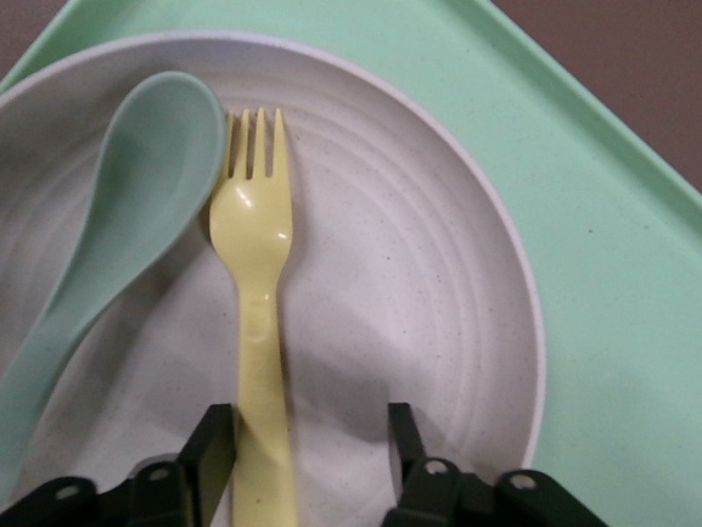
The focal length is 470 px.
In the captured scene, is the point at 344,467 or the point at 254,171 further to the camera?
the point at 344,467

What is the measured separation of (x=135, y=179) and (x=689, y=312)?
0.629 feet

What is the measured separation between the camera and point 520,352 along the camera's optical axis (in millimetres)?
147

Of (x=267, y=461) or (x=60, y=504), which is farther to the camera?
(x=267, y=461)

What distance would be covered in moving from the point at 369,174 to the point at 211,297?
0.218ft

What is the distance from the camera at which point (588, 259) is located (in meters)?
0.17

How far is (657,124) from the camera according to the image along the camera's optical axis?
0.17 meters

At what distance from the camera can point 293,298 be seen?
0.519 ft

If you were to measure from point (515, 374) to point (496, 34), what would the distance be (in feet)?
0.36

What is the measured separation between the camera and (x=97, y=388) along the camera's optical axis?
0.16m

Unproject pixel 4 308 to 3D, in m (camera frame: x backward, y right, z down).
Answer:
(-0.146, -0.110, 0.014)

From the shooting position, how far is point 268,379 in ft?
0.50

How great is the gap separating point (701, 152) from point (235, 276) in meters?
0.17

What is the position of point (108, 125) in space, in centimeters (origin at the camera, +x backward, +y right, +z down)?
(-14.1, -7.4, -4.2)

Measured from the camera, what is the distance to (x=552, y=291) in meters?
0.17

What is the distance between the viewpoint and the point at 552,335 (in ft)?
0.55

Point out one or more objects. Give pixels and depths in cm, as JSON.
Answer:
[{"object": "spoon", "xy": [107, 241], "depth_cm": 14.1}, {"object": "plate", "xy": [436, 314], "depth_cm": 16.2}, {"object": "fork", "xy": [256, 278], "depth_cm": 14.7}]

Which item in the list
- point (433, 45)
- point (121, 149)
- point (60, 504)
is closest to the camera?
point (60, 504)
